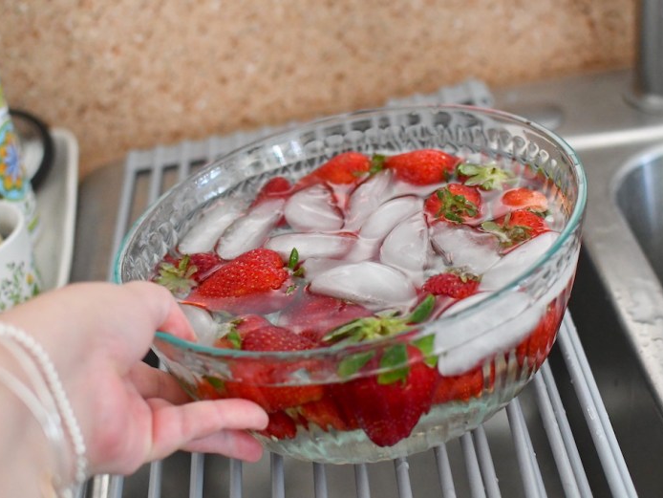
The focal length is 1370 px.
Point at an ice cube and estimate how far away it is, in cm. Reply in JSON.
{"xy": [483, 330], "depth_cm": 58.9}
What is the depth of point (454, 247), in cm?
65.7
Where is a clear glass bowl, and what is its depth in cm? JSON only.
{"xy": [458, 338], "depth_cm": 58.4}
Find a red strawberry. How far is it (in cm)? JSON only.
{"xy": [385, 376], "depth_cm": 58.6}
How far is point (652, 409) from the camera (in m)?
0.688
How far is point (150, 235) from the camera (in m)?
0.713
